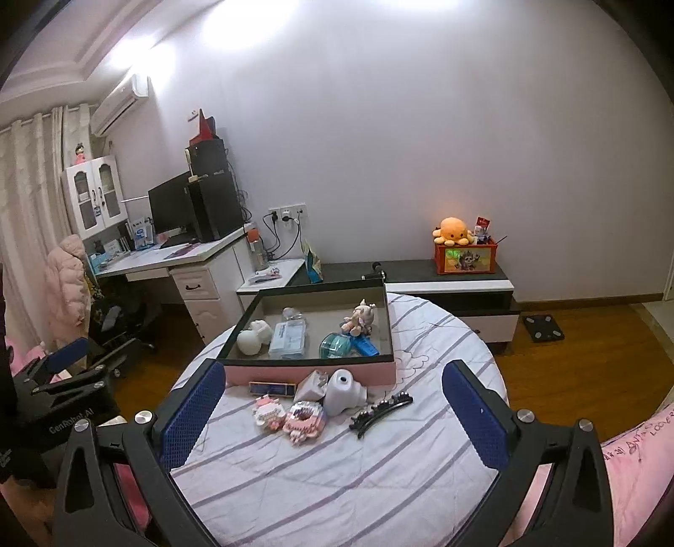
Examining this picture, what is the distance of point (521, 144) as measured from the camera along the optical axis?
0.98 m

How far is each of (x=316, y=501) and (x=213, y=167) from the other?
5.034ft

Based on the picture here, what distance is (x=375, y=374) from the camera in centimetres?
35.1

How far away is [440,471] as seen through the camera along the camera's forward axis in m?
0.22

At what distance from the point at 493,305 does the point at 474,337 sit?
91.1 centimetres

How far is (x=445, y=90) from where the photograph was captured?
38.27 inches

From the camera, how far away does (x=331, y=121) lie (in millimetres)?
1207

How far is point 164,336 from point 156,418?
232.4cm

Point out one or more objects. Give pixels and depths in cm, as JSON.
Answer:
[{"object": "black hair clip", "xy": [381, 414], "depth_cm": 30.9}, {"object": "doll", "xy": [360, 317], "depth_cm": 45.3}, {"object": "pink box", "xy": [295, 374], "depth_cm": 36.6}, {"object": "dark bar", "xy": [271, 388], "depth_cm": 36.8}, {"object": "round striped table", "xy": [337, 484], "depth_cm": 23.2}]

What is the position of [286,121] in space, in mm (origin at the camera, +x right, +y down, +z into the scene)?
(-258, -962, 1252)

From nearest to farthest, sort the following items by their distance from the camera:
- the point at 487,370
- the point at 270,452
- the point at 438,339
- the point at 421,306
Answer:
the point at 270,452
the point at 487,370
the point at 438,339
the point at 421,306

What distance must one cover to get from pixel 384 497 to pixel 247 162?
168.0 centimetres

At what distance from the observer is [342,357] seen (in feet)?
1.24

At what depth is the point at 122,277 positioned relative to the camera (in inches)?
65.66

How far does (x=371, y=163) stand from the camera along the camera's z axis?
1.28 m

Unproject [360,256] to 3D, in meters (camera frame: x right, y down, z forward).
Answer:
(0.173, -0.192, 1.548)

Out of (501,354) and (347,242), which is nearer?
(501,354)

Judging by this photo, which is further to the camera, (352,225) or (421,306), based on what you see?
(352,225)
